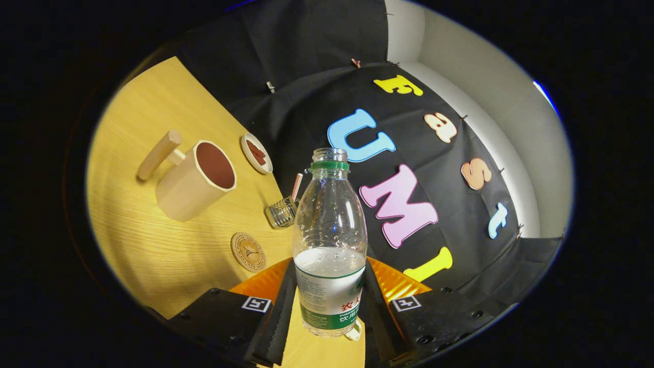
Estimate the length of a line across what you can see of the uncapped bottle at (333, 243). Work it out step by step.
True span ≈ 5.8 cm
Edge pixels: (292, 240), (367, 246)
Apparent span = √((367 - 292)² + (246 - 240)²) = 75 px
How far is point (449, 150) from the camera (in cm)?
77.1
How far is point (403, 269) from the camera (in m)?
0.64
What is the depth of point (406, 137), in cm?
80.1
